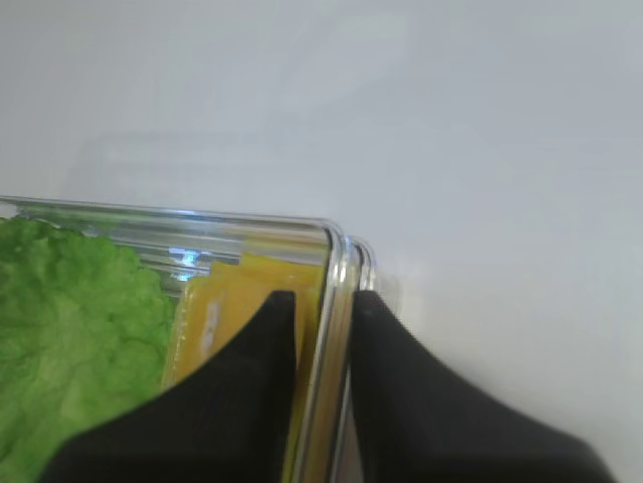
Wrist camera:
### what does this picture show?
a close-up of a clear container holding something green and leafy-looking and something flat and yellow-orange, on a pale surface with dark gripper fingers at the container's edge.

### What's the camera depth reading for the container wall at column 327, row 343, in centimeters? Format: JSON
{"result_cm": 13.9}

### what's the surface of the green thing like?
it's bumpy and crinkled, with a ruffled edge.

